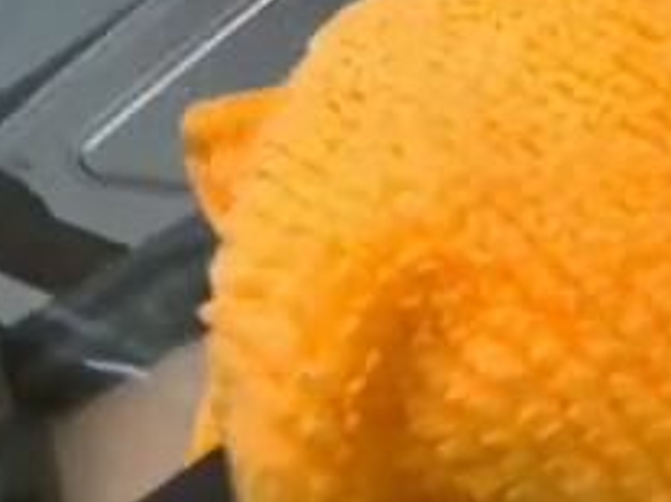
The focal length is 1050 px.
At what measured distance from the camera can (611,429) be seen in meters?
0.06

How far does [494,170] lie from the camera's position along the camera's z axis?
65 mm

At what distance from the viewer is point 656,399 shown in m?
0.06

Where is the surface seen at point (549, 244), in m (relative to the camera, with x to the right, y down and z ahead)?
(0.013, 0.000, 0.062)

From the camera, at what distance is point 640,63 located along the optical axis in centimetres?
6.7

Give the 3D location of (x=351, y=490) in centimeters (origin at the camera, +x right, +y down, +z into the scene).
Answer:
(0.1, 1.4, 6.1)

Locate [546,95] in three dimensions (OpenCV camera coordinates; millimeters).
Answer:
(14, -10, 67)

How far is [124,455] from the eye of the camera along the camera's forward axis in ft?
0.90

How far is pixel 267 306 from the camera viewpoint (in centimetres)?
6.6

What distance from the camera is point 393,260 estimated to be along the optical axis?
0.207ft

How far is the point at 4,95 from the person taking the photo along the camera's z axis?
71.98 inches

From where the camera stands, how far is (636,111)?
2.59 inches
